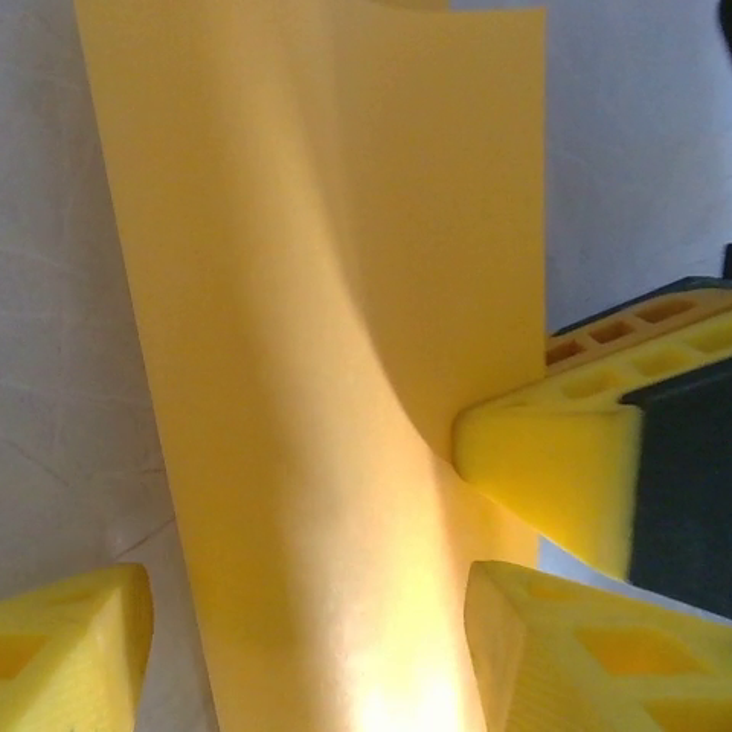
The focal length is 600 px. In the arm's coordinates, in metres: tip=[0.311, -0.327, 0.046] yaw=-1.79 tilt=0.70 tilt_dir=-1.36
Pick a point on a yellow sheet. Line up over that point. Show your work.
Yellow sheet: pixel (327, 160)
Spot straight below the gripper: (241, 549)
Gap right in the image ≈ 0.016 m
Gap up in the image ≈ 0.068 m
Image right, in the arm's axes = (cos(yaw), sin(yaw)) = (cos(-1.79), sin(-1.79)) = (-0.217, -0.976)
Image up, in the arm's axes = (-sin(yaw), cos(yaw)) = (0.976, -0.217)
Move = gap right × image right + gap up × image up = 0.016 × (-0.217, -0.976) + 0.068 × (0.976, -0.217) = (0.063, -0.030) m
Target = tip + move = (0.311, -0.327) + (0.063, -0.030) = (0.374, -0.357) m
Distance to move = √(0.063² + (-0.030)²) = 0.070 m
Lined up already (within 0.02 m)? 0.070 ≥ 0.02, so no
